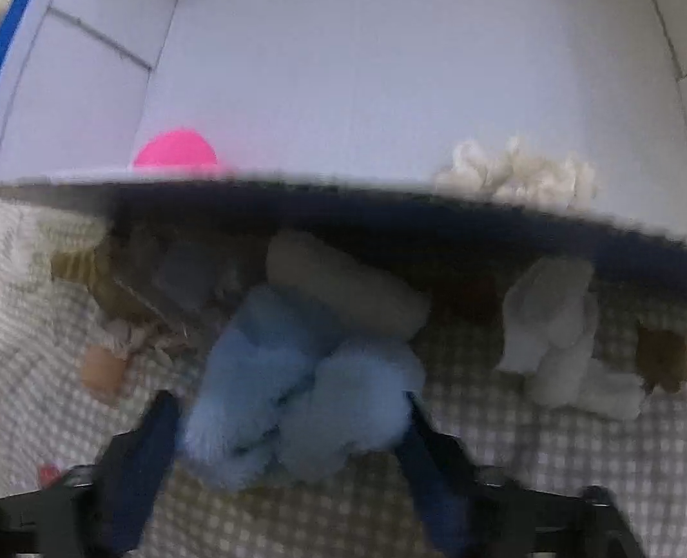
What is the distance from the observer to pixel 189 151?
170 mm

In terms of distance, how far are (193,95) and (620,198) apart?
235 millimetres

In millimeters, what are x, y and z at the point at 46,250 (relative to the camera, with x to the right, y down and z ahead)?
(-207, -23, 222)

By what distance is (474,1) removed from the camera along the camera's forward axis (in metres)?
0.164

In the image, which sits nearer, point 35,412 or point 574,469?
point 574,469

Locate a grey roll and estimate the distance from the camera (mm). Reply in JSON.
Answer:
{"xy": [347, 283], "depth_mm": 133}

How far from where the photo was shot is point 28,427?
0.156 m

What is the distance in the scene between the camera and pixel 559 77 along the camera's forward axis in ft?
0.494

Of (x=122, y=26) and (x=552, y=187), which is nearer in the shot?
(x=552, y=187)

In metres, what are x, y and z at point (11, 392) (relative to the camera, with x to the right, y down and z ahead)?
(-0.199, 0.068, 0.171)

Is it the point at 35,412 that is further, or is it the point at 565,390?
the point at 35,412

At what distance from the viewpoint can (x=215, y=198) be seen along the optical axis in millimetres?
83

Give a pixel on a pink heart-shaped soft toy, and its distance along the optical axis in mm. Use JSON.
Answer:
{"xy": [176, 151], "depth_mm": 165}

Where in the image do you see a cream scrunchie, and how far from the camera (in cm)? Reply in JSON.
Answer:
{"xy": [521, 172], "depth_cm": 13.7}

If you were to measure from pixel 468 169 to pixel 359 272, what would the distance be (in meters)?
0.062

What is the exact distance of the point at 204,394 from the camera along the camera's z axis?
9.6cm

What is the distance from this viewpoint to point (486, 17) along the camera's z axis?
0.532 ft

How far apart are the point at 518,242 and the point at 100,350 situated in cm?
18.4

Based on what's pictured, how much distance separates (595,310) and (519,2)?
0.161 metres

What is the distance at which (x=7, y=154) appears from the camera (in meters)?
0.139
